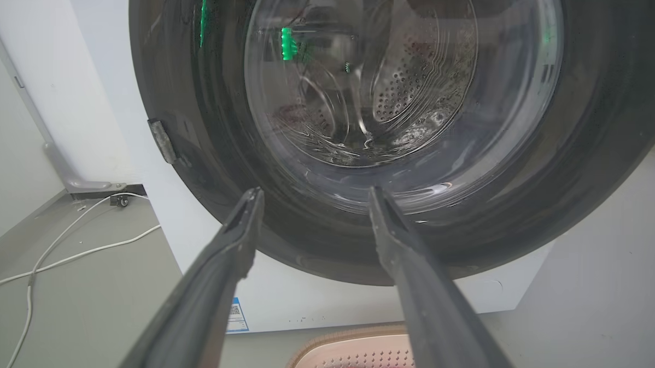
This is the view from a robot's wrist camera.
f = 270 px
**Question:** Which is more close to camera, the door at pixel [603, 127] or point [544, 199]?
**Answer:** The door at pixel [603, 127].

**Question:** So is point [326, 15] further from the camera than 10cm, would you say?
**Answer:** Yes.

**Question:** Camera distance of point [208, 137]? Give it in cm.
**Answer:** 29cm.

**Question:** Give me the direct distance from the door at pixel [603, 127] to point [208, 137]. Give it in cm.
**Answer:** 42cm.

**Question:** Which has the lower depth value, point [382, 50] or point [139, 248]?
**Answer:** Point [382, 50].

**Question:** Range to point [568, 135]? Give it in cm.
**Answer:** 29cm.

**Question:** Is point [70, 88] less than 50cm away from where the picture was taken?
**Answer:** No.

